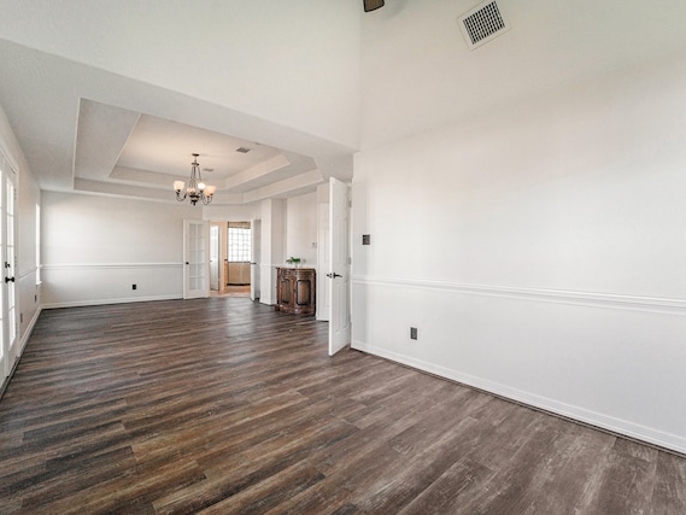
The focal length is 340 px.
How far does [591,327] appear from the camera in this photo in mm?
2537

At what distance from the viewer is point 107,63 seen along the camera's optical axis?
2.13 metres

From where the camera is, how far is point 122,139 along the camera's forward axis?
4.05 m

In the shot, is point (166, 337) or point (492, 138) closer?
point (492, 138)

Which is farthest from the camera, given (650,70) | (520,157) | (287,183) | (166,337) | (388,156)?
(287,183)

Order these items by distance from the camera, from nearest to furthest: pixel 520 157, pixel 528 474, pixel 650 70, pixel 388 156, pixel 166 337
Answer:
pixel 528 474
pixel 650 70
pixel 520 157
pixel 388 156
pixel 166 337

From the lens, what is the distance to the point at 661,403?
89.5 inches

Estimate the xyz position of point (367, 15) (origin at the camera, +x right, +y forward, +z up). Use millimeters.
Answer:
(205, 2920, 2092)

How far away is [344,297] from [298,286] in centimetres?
242

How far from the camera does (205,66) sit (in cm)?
250

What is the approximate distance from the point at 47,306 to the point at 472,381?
318 inches

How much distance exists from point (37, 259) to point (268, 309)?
172 inches

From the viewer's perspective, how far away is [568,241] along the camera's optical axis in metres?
2.63

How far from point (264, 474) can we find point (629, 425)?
8.09ft

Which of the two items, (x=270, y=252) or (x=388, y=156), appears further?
(x=270, y=252)

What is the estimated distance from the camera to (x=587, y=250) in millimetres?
2541

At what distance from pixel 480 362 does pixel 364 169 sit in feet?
8.13

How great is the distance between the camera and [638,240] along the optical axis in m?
2.33

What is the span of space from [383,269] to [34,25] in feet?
11.1

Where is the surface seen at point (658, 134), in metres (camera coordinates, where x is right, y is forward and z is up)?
(2.06, 2.26, 0.80)

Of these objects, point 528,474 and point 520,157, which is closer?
point 528,474

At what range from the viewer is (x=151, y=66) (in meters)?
2.28

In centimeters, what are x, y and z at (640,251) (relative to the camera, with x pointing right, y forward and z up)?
(201, 233, 4)
